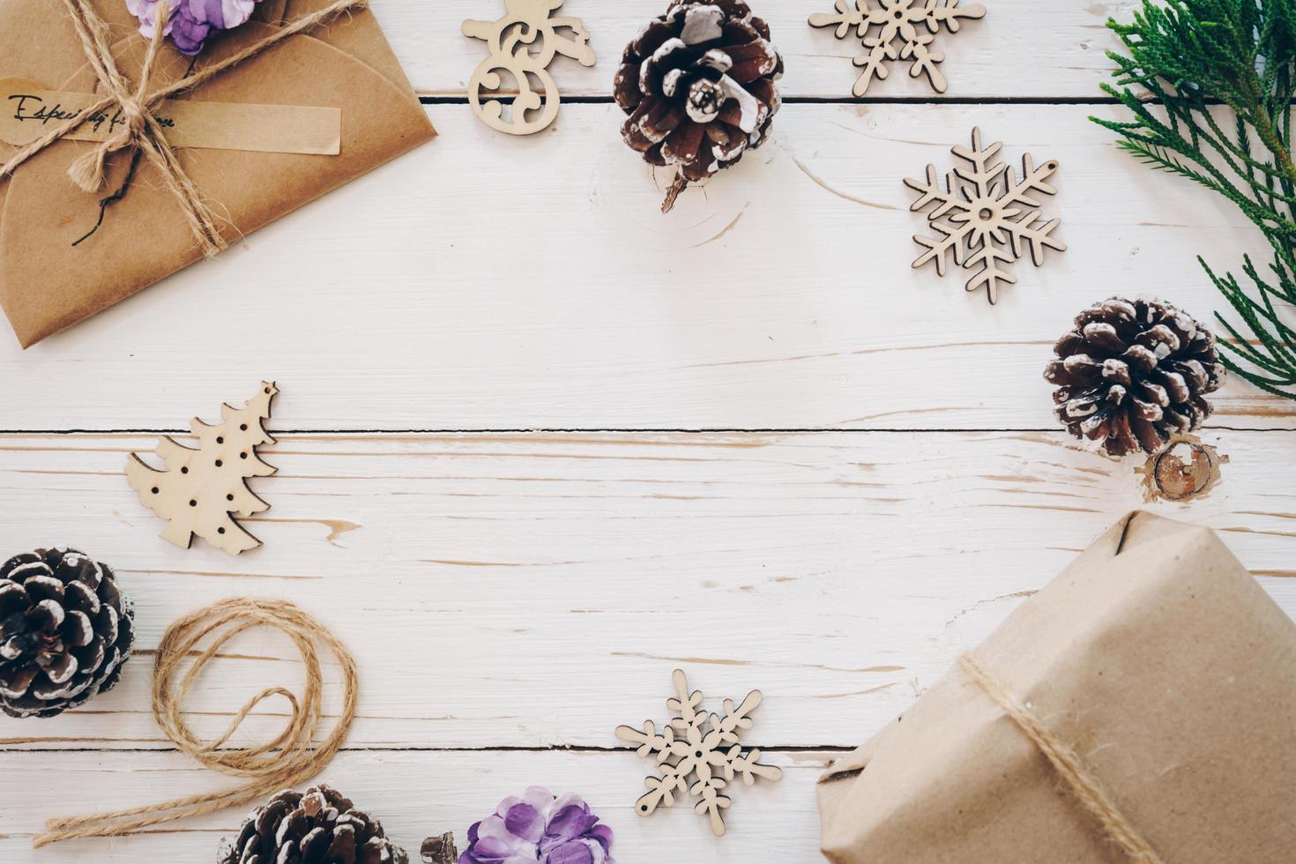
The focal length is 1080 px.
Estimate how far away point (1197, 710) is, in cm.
26.0
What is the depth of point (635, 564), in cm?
31.7
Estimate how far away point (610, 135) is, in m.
0.32
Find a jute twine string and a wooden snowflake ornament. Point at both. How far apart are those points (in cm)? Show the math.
Jute twine string: pixel (240, 763), depth ≈ 31.0 cm
Wooden snowflake ornament: pixel (985, 215), depth ≈ 32.0 cm
Difference across the image ≈ 26.9 cm
Depth difference = 32.0 - 31.0 = 1.0 cm
Total distance = √(difference across the image² + depth difference²) = √(26.9² + 1.0²) = 26.9 cm
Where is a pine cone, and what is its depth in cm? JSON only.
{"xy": [1134, 375], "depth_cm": 28.8}
